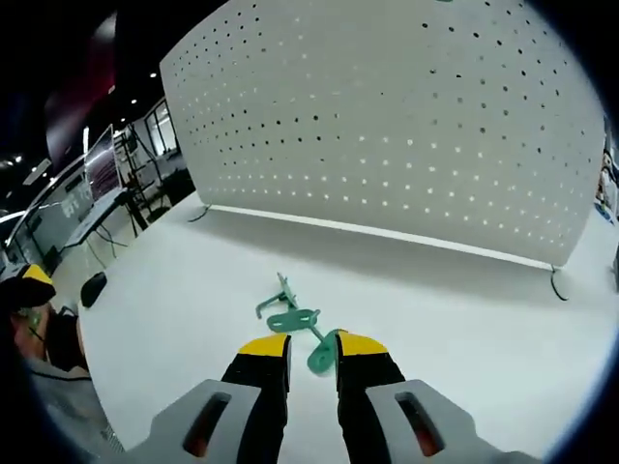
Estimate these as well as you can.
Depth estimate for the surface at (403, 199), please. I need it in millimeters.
217 millimeters
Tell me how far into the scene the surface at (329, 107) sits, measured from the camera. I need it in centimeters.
18.6 centimeters
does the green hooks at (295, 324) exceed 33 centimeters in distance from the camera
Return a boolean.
false
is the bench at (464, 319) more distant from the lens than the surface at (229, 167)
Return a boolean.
false
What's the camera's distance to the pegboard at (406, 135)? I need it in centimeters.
17.0 centimeters
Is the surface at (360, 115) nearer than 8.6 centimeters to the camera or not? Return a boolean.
false
